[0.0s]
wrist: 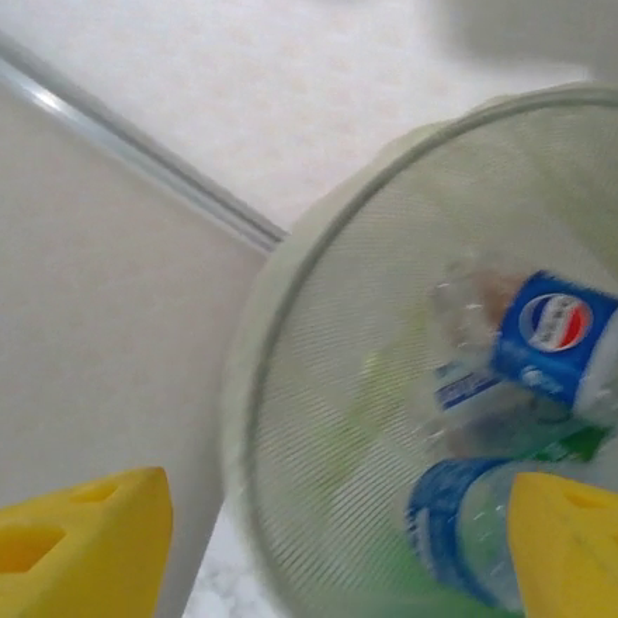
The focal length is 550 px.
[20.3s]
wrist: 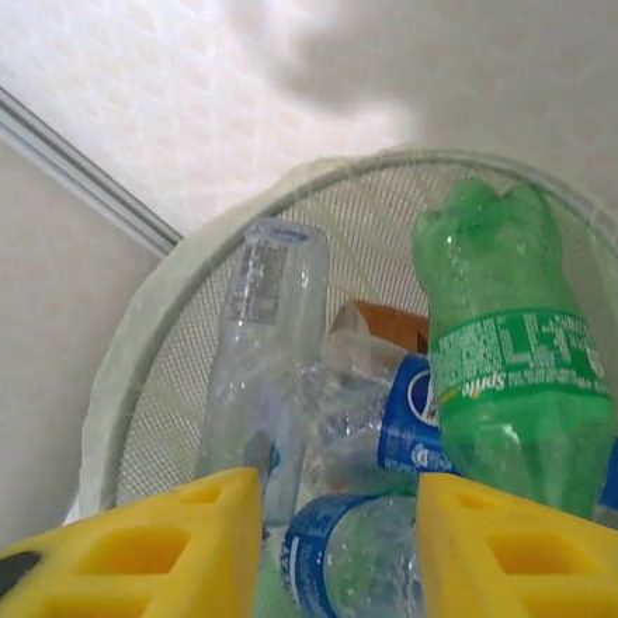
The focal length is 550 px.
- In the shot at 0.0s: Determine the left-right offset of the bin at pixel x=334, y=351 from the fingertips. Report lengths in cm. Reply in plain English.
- That's 0.4 cm to the left.
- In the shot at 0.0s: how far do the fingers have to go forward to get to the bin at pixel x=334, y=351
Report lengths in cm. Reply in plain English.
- About 23.5 cm.
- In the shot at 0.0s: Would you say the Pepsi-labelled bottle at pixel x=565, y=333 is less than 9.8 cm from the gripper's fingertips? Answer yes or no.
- No.
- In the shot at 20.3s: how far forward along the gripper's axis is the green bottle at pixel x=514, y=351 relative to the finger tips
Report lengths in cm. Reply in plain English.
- That'd be 9.0 cm.
